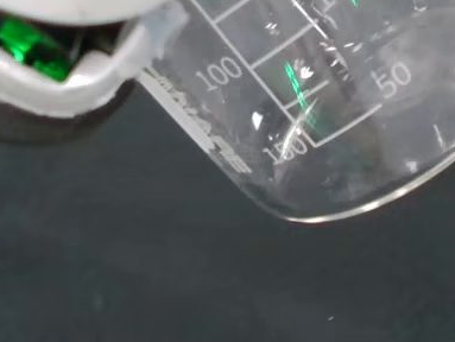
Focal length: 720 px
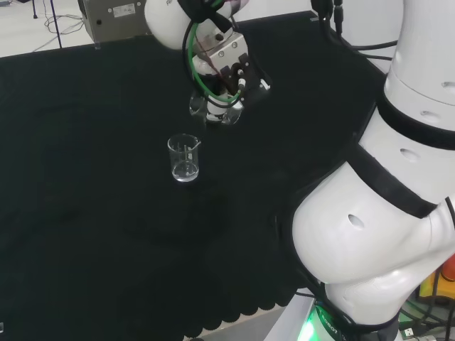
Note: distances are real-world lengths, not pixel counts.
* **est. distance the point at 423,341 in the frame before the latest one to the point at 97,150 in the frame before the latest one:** 15.9 centimetres
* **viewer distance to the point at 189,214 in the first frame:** 30.3 centimetres
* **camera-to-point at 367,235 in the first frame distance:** 32.7 centimetres
